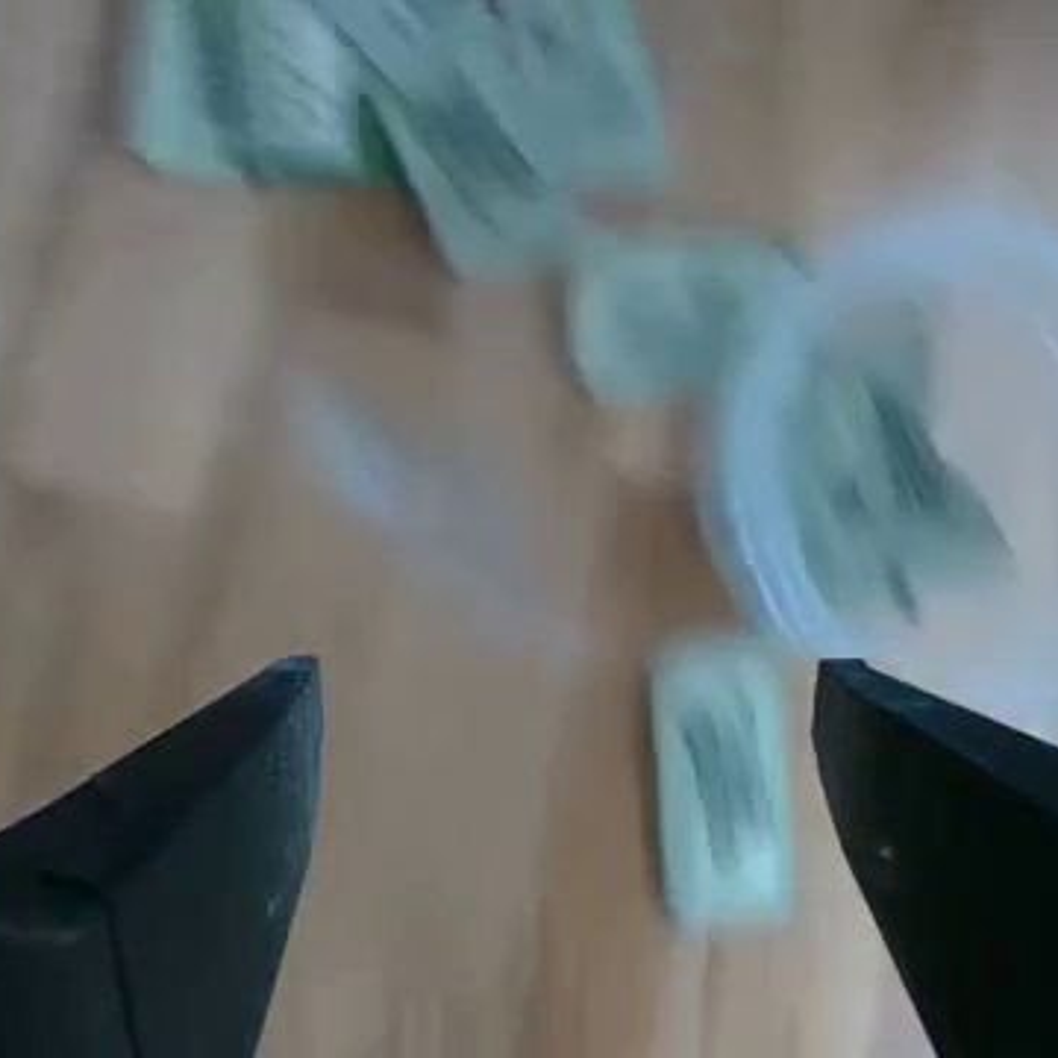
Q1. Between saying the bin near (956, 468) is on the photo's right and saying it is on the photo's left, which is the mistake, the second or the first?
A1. the second

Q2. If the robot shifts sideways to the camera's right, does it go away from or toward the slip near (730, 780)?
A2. toward

